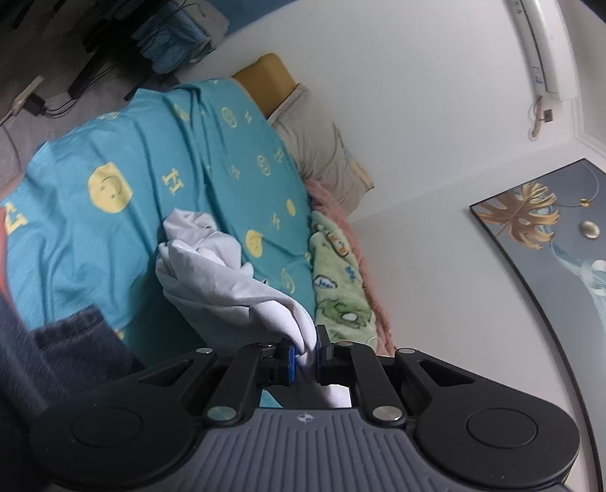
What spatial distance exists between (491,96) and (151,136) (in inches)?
68.52

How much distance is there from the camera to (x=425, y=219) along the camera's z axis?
1494 mm

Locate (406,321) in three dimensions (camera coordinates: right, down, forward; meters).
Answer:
(0.429, 0.240, 1.148)

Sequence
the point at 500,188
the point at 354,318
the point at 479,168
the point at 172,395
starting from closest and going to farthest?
the point at 172,395 < the point at 354,318 < the point at 500,188 < the point at 479,168

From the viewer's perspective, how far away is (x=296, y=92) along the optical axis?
3.733ft

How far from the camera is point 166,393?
65mm

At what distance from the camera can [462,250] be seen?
4.028 ft

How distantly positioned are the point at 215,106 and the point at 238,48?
28.48 inches

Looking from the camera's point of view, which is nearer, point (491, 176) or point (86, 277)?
point (86, 277)

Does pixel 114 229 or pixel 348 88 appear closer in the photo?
pixel 114 229

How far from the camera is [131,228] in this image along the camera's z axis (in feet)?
1.10

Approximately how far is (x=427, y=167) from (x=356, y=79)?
0.68 metres

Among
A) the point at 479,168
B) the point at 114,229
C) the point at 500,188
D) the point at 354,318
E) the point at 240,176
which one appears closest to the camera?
the point at 114,229

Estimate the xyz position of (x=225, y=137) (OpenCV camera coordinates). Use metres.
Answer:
(-0.226, -0.357, 0.710)

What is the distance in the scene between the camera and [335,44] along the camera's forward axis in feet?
3.53

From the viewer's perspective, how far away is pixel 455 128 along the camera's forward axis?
53.04 inches

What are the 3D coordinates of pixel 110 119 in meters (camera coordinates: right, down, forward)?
(-0.353, -0.262, 0.365)

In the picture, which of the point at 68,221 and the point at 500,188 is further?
the point at 500,188

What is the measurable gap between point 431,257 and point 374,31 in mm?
1197

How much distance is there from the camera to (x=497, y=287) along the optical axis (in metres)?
1.01

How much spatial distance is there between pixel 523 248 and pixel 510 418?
4.406ft

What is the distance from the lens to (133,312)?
30.2 centimetres

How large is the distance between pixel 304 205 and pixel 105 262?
990 millimetres
